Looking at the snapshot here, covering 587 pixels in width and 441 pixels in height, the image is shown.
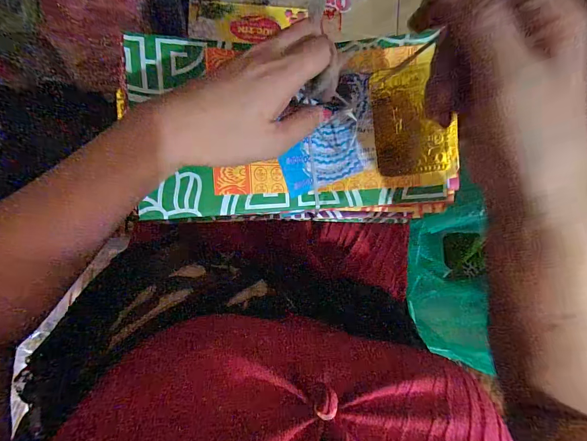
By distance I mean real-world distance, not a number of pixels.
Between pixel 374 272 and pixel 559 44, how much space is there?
10.65 inches

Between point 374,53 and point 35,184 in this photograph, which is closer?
point 374,53

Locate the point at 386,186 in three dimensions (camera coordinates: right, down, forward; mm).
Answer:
(85, -31, 291)

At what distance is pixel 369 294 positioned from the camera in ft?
1.217

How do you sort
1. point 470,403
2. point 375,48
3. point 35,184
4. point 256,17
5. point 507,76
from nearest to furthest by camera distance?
point 507,76, point 470,403, point 375,48, point 256,17, point 35,184

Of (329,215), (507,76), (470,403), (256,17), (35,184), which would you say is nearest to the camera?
(507,76)

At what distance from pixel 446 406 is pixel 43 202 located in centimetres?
73.5

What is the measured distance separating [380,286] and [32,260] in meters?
0.669

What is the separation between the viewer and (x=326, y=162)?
0.294m

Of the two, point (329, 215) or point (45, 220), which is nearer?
point (329, 215)

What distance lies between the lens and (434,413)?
17.0cm

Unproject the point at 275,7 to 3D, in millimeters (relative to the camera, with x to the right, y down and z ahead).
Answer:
(-31, -365, 545)

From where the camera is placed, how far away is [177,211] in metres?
0.258

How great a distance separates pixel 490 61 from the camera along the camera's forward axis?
0.144 meters

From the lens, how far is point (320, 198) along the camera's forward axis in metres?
0.296

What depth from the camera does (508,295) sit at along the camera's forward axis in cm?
23.2

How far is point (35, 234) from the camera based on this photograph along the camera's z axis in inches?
24.89

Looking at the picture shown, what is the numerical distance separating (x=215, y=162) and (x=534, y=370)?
0.281m

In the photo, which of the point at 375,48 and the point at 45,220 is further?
the point at 45,220

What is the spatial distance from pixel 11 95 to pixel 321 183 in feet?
1.899

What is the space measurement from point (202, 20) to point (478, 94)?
20.76 inches

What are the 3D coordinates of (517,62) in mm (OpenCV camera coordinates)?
(98, -69, 140)

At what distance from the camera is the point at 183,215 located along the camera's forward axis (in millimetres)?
261
